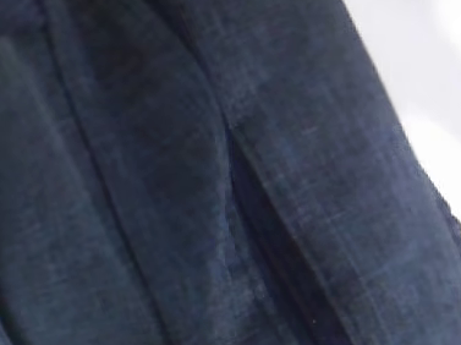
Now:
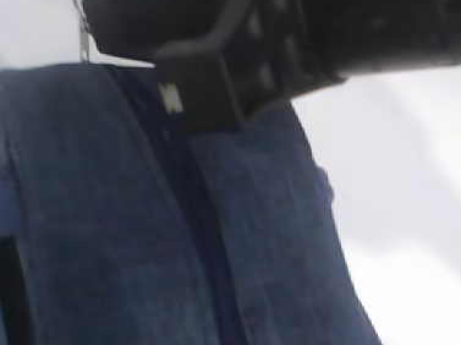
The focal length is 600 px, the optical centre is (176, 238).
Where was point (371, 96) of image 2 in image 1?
out of view
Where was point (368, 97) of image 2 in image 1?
out of view
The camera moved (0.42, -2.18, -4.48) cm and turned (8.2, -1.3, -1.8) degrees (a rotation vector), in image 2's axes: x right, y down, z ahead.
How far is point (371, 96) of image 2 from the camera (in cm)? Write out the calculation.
In image 1: out of view, so can't triangulate
Depth ≈ 44.3 cm
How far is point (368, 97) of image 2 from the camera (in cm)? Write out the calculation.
In image 1: out of view, so can't triangulate
Depth ≈ 44.2 cm
